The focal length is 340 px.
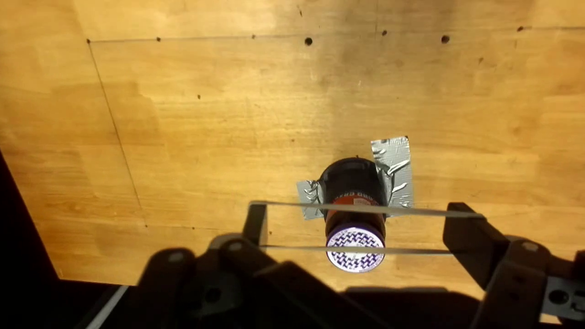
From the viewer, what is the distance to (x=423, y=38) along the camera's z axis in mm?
388

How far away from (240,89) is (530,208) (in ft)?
1.419

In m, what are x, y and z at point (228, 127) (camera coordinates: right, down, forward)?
(-0.093, -0.056, 0.480)

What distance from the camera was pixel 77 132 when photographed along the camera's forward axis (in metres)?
0.527

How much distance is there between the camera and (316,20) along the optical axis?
39.7 centimetres

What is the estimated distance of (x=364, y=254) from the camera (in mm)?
374

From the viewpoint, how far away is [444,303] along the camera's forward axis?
9.0 centimetres

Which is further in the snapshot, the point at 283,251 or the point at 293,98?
the point at 283,251

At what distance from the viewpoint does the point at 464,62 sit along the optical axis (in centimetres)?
39.3

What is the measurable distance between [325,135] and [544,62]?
10.41 inches

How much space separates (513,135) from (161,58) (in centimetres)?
46.7

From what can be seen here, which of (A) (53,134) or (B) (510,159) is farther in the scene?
(A) (53,134)

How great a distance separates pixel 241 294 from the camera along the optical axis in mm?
110

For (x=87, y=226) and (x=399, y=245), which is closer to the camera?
(x=399, y=245)

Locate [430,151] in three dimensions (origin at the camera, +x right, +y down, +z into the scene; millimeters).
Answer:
(184, -20, 450)

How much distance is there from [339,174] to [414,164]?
0.347 feet

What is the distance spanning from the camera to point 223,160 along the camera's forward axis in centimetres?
50.7

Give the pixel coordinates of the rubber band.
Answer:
[411, 211]
